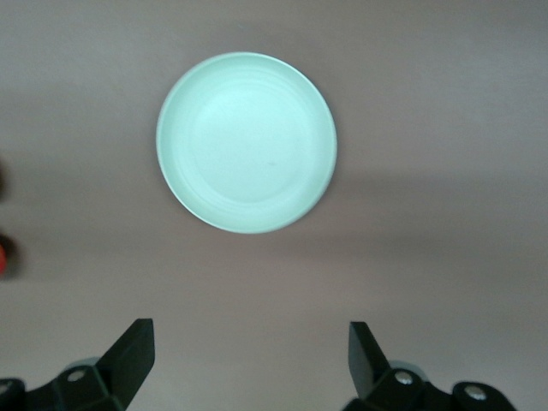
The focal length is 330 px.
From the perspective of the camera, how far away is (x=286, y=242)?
48.2 centimetres

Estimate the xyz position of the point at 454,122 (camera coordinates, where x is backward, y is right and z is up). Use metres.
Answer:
(-0.435, 0.235, 0.111)

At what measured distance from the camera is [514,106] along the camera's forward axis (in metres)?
0.428

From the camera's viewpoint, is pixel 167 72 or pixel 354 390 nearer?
pixel 167 72

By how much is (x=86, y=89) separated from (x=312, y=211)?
1.120ft

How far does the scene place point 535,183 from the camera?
1.493ft

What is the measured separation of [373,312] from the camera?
51.1 centimetres

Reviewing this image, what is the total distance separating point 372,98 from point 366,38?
0.073 metres

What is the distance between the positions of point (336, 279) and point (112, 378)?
1.356 feet

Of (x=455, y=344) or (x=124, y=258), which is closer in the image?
(x=124, y=258)

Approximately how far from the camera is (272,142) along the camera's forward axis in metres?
0.440

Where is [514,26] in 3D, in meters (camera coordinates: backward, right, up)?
(-0.404, 0.292, 0.222)

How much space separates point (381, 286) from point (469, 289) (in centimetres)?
13.5

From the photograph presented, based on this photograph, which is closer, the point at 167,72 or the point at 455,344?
the point at 167,72

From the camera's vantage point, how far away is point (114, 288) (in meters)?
0.505

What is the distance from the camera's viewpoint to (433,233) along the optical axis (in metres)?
0.476

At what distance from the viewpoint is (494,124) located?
17.12 inches

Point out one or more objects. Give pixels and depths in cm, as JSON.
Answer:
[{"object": "green plate", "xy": [247, 141], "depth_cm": 44.1}]
